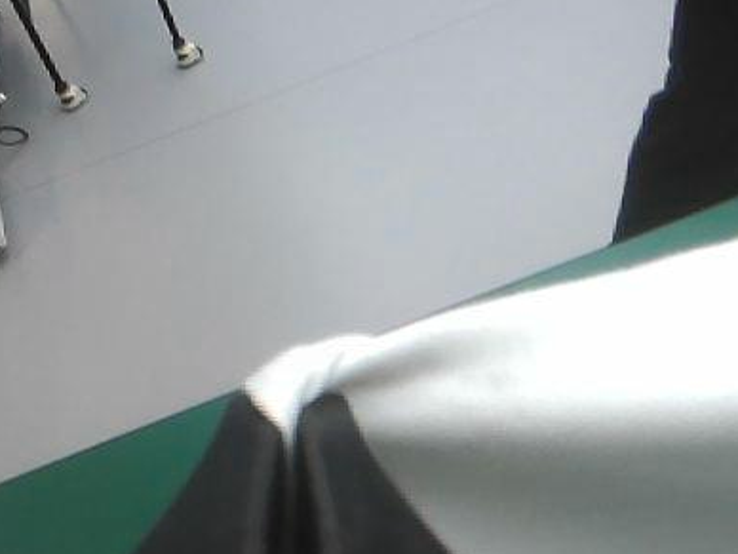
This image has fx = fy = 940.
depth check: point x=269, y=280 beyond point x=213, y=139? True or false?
false
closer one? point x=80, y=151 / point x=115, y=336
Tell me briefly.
That's point x=115, y=336.
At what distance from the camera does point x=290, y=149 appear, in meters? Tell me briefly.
Its depth is about 2.23 m.
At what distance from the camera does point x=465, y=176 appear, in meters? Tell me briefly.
That's 2.04 m.
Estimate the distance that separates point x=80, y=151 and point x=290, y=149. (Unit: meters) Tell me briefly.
Approximately 0.62 m.
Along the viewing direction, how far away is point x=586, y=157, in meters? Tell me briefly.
Around 2.00 m.
